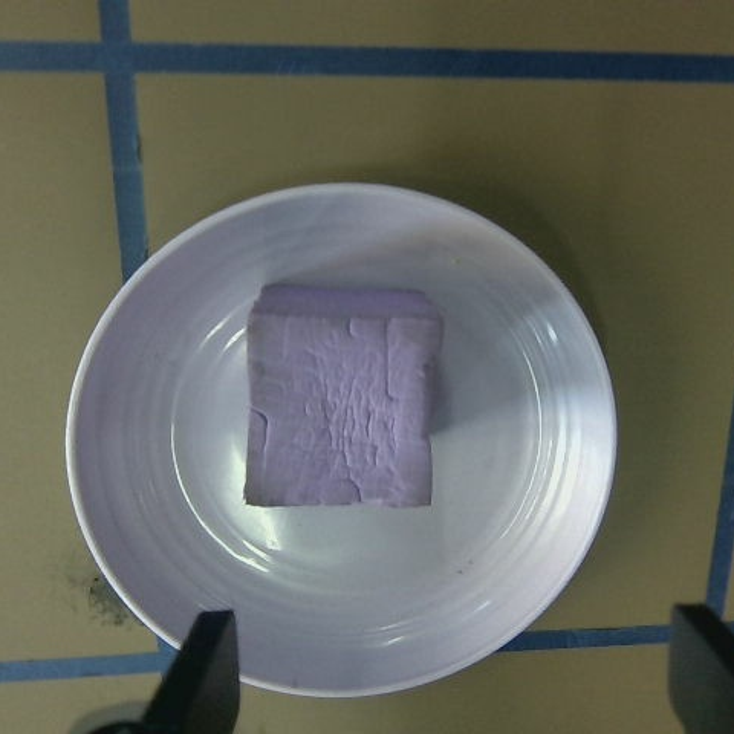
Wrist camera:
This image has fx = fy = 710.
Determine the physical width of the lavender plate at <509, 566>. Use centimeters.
19.9 centimeters
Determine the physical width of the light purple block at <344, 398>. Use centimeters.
6.1 centimeters
